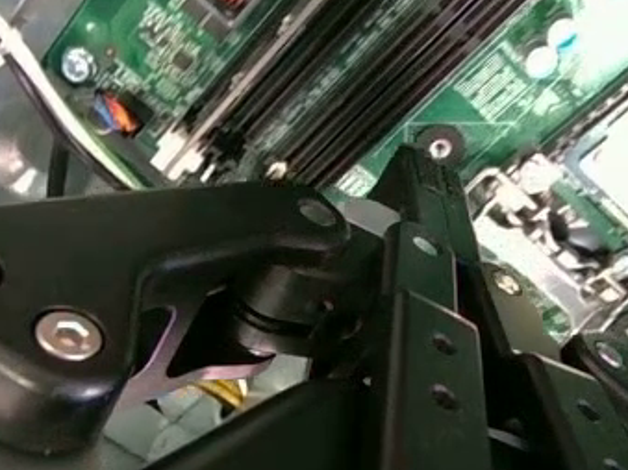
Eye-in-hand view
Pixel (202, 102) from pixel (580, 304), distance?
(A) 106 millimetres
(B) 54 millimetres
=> (A)
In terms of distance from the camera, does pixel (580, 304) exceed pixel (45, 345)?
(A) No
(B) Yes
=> (B)
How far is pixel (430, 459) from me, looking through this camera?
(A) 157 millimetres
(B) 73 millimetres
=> (B)
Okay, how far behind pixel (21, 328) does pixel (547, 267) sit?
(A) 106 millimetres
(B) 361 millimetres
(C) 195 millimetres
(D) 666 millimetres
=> (A)
